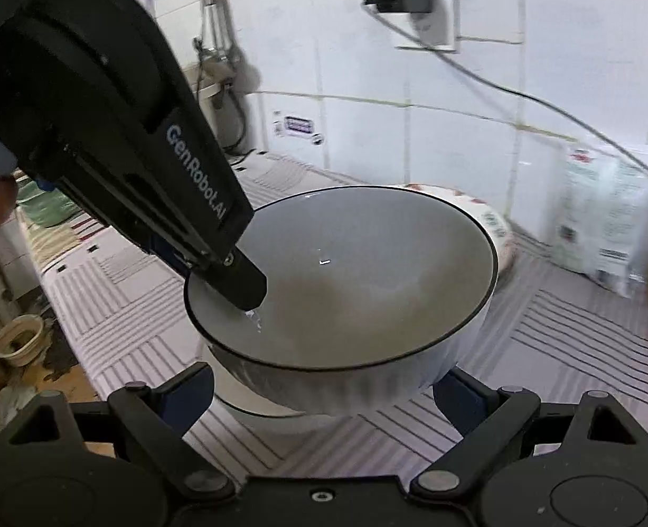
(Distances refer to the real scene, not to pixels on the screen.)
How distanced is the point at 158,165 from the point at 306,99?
579 millimetres

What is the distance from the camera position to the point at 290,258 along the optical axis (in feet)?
0.62

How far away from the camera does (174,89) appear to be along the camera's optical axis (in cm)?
8.5

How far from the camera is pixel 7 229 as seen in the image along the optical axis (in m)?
1.56

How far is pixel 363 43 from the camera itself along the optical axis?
0.48 m

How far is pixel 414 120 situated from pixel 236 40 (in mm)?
393

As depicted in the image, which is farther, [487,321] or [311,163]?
[311,163]

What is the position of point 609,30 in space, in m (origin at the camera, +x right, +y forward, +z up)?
(0.285, 0.265, 0.237)

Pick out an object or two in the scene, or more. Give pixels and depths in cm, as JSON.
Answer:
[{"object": "cluttered floor", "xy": [15, 341], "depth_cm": 148.0}]

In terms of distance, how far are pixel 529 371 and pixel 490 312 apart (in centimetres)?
7.5

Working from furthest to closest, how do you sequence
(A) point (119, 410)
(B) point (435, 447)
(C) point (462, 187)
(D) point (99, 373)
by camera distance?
(C) point (462, 187) → (D) point (99, 373) → (B) point (435, 447) → (A) point (119, 410)

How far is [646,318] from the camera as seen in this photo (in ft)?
1.01

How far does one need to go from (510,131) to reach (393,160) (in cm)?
18.7

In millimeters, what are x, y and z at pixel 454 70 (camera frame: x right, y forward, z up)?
(158, 420, 236)

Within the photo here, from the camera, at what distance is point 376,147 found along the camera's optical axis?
1.851 feet

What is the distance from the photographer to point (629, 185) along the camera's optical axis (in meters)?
0.30

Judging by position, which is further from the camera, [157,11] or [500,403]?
[157,11]

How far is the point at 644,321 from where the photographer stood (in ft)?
1.00
